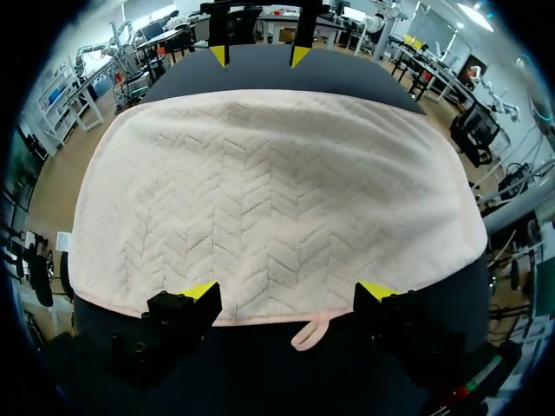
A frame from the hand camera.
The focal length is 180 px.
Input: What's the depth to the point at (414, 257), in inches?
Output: 6.4 in.
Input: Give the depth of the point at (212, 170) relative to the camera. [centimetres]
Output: 17.9 cm.
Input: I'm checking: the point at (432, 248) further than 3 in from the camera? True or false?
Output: True.
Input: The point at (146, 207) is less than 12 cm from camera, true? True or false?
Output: False.
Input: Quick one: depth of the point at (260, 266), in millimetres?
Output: 149 mm.
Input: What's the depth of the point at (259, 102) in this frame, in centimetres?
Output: 21.9 cm.
